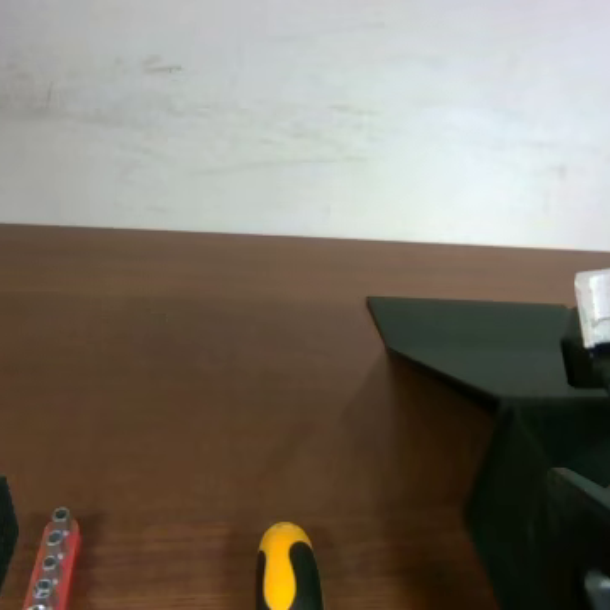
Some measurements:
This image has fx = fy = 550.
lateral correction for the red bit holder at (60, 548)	left
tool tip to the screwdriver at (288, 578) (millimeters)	162
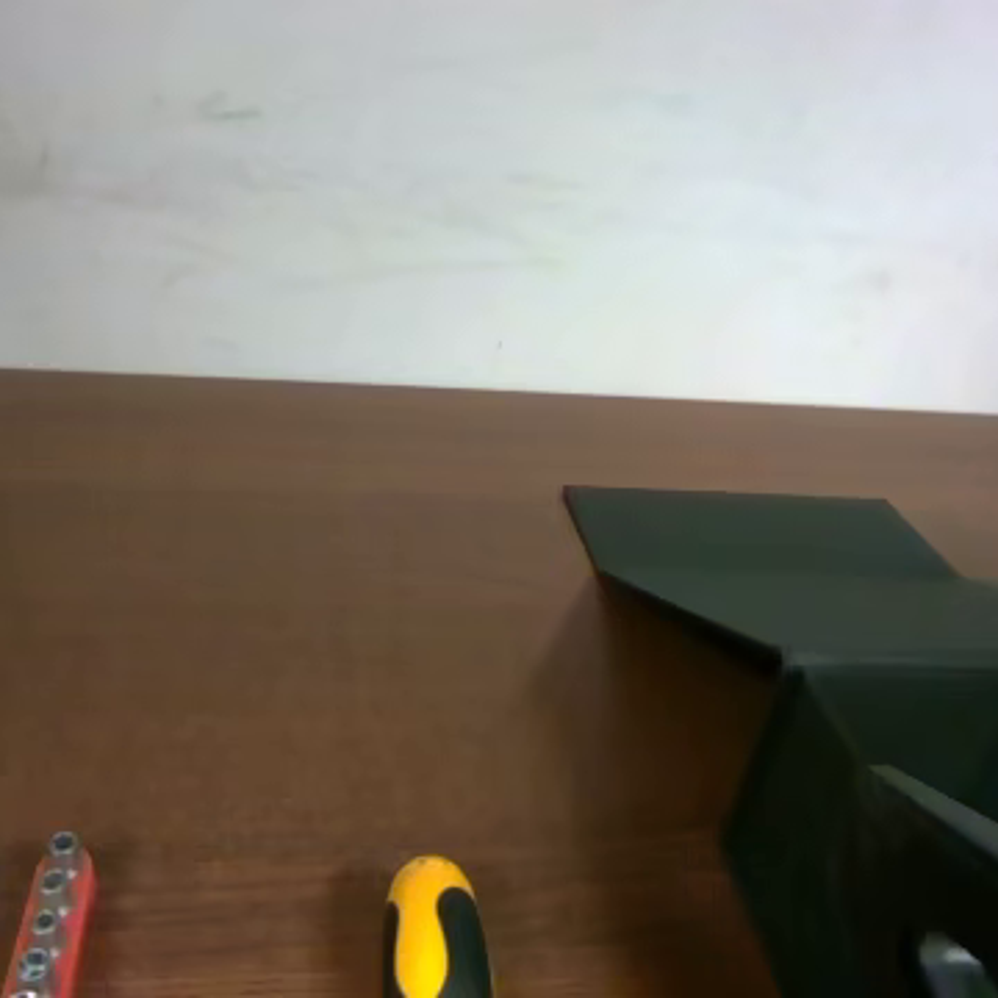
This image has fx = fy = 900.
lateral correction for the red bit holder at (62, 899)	left
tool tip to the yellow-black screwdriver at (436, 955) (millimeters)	162
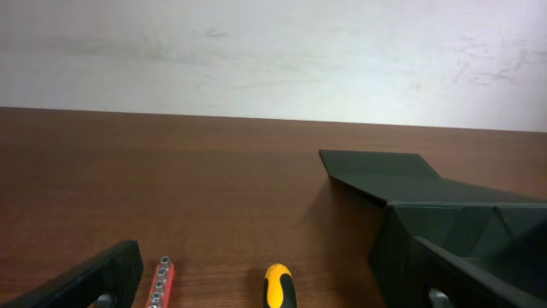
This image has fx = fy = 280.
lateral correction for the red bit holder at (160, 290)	left
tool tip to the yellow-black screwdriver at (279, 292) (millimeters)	162
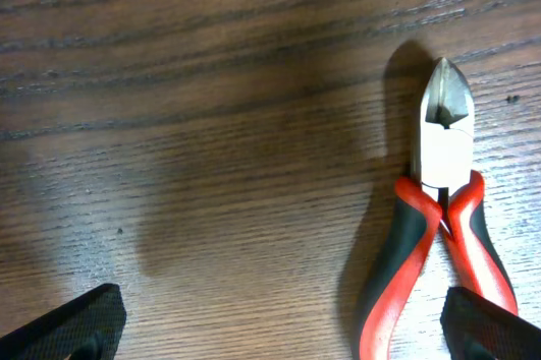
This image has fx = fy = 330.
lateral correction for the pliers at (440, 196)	right
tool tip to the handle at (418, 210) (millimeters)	46
